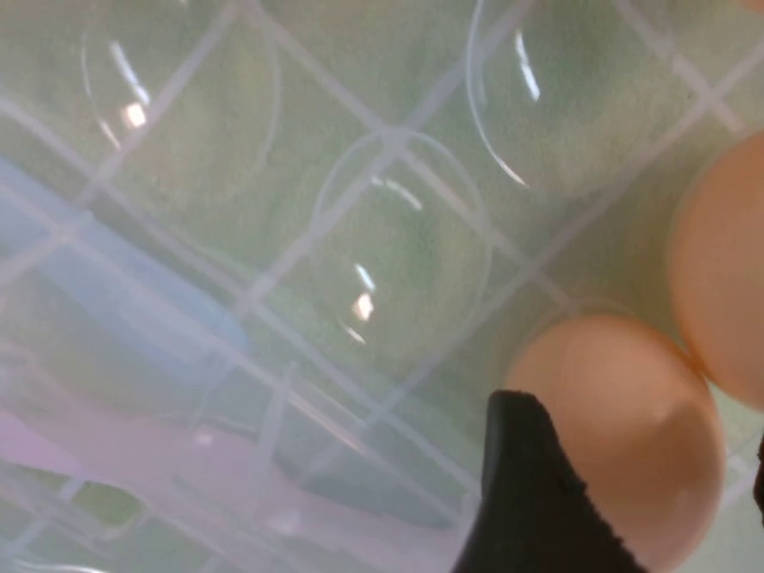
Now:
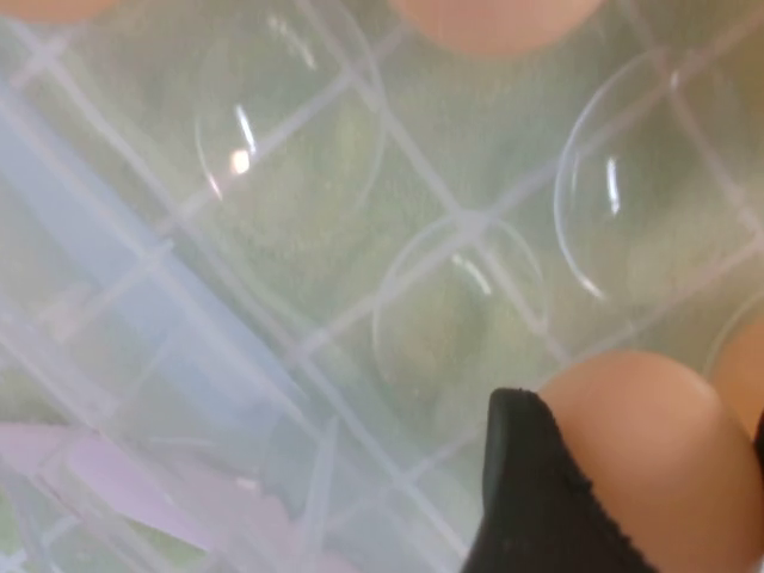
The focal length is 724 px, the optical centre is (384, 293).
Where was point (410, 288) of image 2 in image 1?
[346, 215]
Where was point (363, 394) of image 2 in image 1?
[323, 332]
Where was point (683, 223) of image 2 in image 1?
[615, 94]
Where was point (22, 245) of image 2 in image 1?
out of view
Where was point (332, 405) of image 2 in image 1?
[295, 348]
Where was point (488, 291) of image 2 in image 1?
[427, 204]
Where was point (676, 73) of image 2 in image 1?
out of view
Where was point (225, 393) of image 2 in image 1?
[187, 353]
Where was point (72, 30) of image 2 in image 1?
out of view
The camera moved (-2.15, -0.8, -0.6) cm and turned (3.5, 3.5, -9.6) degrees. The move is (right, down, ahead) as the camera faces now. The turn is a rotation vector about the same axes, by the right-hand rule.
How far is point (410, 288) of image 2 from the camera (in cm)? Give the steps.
Match in image 1: (346, 215)
Lens distortion: small
Corrected for the turn = (346, 215) rotated by (-3.5, -3.5, 9.6) degrees = (312, 250)
Parallax in x = 312 - 410 = -98 px
Pixels from centre = 312 - 384 = -72 px
Depth = (focal length * move right - pixels from centre * move ahead) / parallax = (724 * (-2.15) - (-72) * (-0.6)) / (-98) = (-1556.6 - 43.2) / (-98) = -1599.8 / (-98) = 16.3 cm
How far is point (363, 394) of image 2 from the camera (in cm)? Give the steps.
Match in image 1: (323, 332)
Lens distortion: small
Corrected for the turn = (323, 332) rotated by (-3.5, -3.5, 9.6) degrees = (269, 362)
Parallax in x = 269 - 363 = -94 px
Pixels from centre = 269 - 384 = -115 px
Depth = (focal length * move right - pixels from centre * move ahead) / parallax = (724 * (-2.15) - (-115) * (-0.6)) / (-94) = (-1556.6 - 69) / (-94) = -1625.6 / (-94) = 17.3 cm
